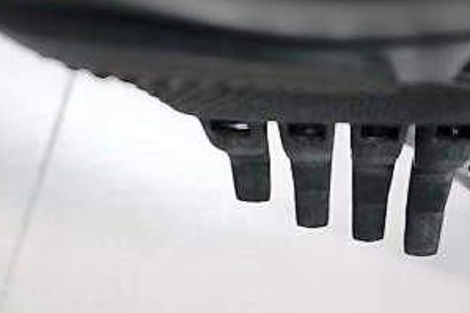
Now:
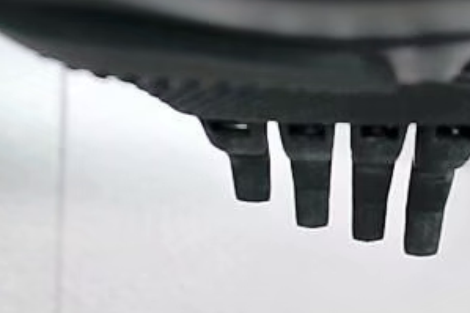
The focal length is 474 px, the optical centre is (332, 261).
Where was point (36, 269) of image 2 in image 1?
out of view
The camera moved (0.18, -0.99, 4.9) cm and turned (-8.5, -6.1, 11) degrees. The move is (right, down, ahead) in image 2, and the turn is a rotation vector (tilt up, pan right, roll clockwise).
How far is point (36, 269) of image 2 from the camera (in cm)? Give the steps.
In image 1: out of view, so can't triangulate
Estimated depth ≈ 56.3 cm
